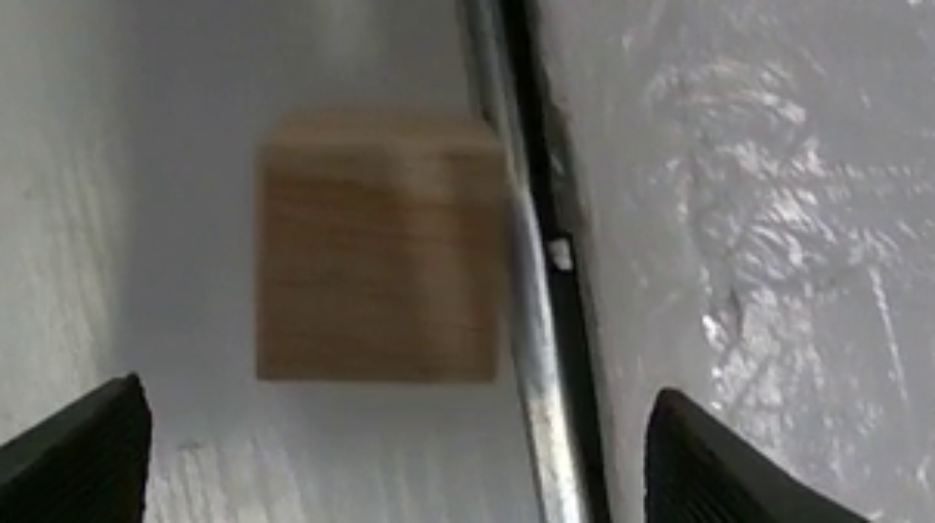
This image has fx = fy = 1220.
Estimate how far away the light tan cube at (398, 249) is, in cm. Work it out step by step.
Physical size ~ 2.9 cm
Edges: (261, 249), (506, 249)
Size in the image = 506 - 261 = 245 px
Distance = focal length * physical size / size in the image = 1220 * 2.9 / 245 = 14.4 cm
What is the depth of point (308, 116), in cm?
16.7
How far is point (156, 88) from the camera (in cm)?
16.7
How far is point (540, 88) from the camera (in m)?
0.169
